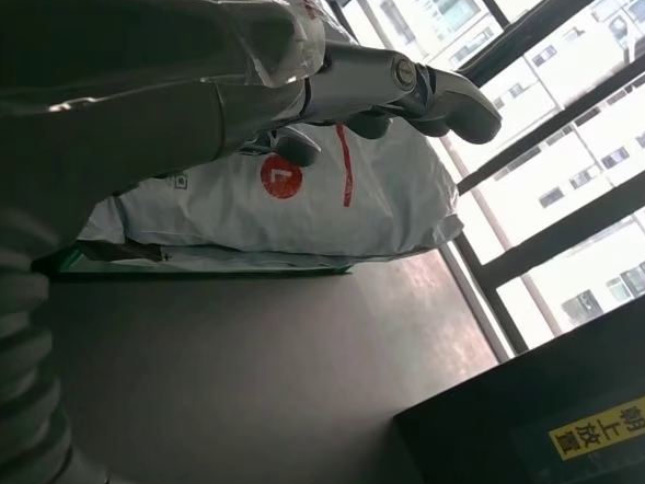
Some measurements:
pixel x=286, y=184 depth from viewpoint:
20 centimeters.
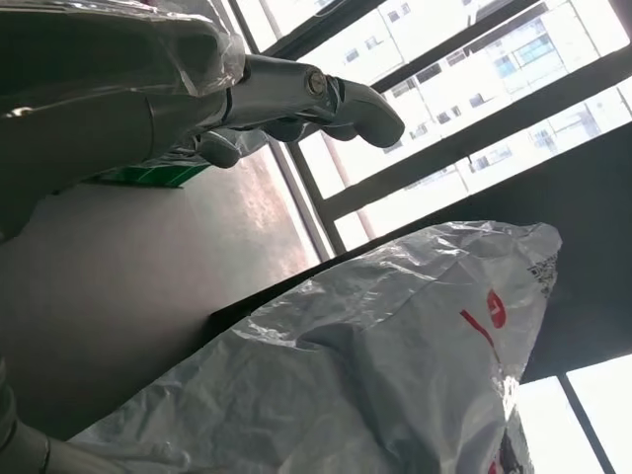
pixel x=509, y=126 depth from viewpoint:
267 centimeters.
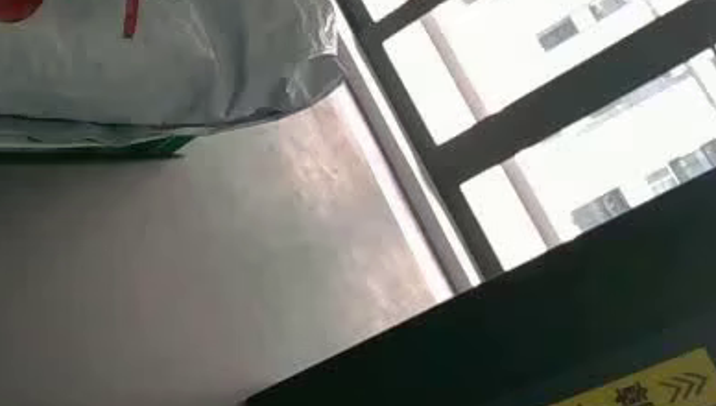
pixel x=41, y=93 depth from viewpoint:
19 centimeters.
